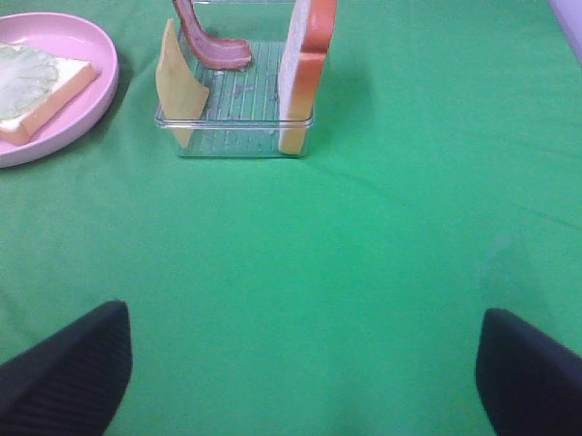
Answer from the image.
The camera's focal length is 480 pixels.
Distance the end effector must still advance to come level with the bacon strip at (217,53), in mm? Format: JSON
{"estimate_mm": 434}
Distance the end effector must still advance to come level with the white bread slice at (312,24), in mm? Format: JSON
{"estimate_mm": 266}
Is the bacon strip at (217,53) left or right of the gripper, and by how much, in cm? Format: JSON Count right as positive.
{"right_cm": -8.6}
